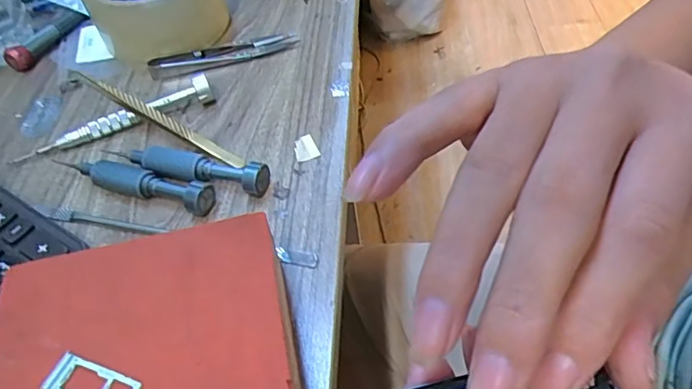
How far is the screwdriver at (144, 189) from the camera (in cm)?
31.8
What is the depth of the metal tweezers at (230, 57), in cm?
40.0
